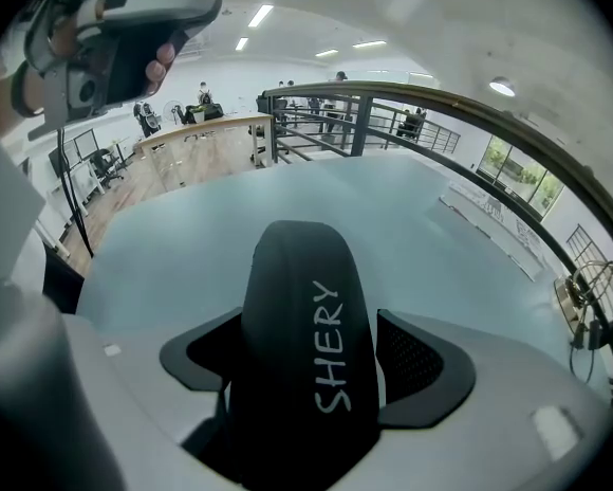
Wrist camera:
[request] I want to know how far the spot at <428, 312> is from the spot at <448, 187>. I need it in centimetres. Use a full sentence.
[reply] The estimated distance from the spot at <448, 187> to the spot at <428, 312> is 26.2 centimetres.
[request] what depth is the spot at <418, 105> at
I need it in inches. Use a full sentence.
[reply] Relative to the camera, the spot at <418, 105> sits at a depth of 14.9 inches.
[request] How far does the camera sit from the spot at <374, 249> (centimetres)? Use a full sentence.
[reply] Relative to the camera, the spot at <374, 249> sits at a depth of 16.9 centimetres.
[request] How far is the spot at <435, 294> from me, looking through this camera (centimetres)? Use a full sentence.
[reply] Looking through the camera, the spot at <435, 294> is about 13.2 centimetres away.
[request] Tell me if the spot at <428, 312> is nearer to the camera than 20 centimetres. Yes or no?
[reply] Yes.
